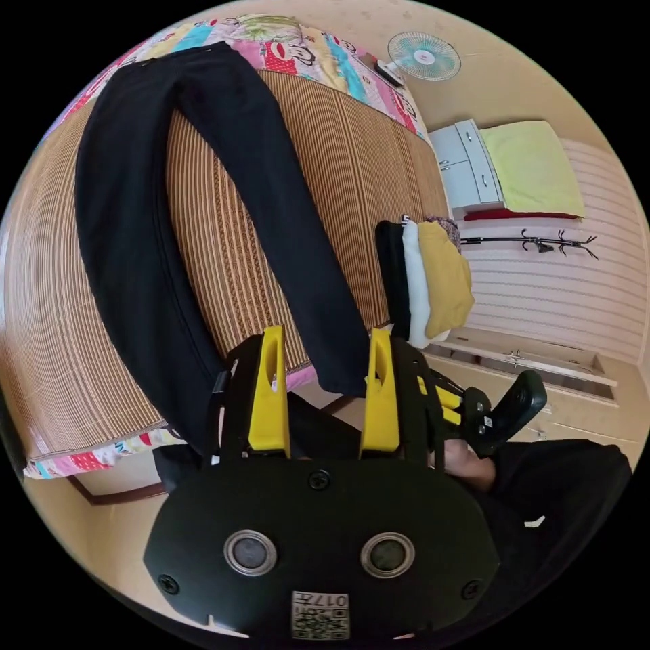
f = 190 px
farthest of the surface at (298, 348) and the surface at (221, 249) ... the surface at (298, 348)
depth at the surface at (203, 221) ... 23.5 centimeters
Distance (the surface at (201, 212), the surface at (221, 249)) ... 7.5 centimeters
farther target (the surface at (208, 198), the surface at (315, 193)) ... the surface at (315, 193)
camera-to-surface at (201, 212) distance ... 22.9 centimeters
